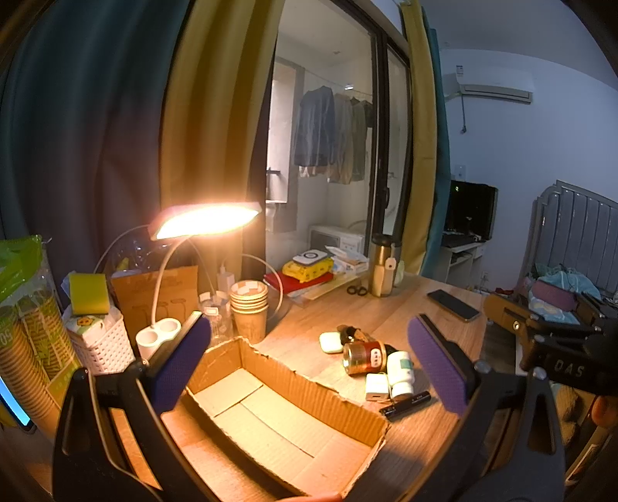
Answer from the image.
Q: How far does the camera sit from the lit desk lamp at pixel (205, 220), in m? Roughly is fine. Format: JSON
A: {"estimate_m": 0.23}
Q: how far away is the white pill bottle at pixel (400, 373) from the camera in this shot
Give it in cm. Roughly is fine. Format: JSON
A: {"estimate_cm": 31}
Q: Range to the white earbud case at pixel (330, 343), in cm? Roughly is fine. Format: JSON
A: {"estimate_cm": 42}
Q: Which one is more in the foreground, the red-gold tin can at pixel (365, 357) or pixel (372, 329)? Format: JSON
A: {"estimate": "red-gold tin can at pixel (365, 357)"}
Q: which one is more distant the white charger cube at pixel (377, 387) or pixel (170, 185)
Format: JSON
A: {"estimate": "pixel (170, 185)"}
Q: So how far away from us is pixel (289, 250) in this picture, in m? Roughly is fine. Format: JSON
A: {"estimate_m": 2.63}
